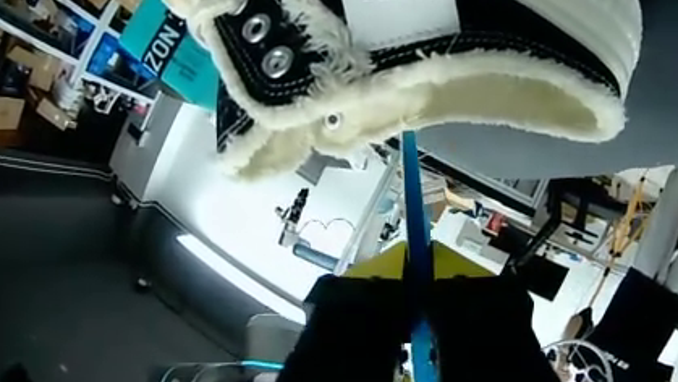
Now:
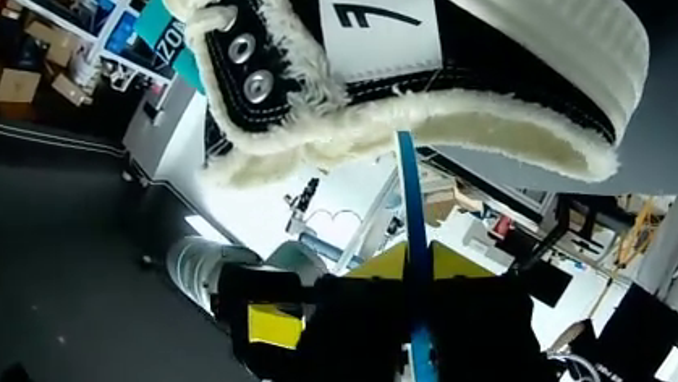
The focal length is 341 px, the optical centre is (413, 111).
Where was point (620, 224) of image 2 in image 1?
[612, 213]
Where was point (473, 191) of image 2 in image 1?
[464, 190]
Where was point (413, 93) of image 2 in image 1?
[437, 55]
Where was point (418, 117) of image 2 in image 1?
[439, 80]
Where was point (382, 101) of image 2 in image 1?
[407, 65]
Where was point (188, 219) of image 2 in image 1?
[180, 239]
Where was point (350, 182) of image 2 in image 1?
[341, 190]
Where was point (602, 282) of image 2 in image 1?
[599, 272]
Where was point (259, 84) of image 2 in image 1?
[278, 60]
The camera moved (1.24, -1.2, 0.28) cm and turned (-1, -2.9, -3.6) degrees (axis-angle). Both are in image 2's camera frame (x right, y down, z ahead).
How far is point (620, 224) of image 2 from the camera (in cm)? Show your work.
Same point in image 1: (612, 213)
Lens distortion: too large to triangulate
Depth ≈ 174.5 cm
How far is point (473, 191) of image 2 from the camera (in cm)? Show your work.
Same point in image 1: (464, 190)
Lens distortion: small
With the camera's turn undone = (464, 190) rotated by (1, 2.9, 3.6) degrees = (477, 188)
Disparity in x = 477 - 473 = 4 px, too small to triangulate
Depth ≈ 140.6 cm
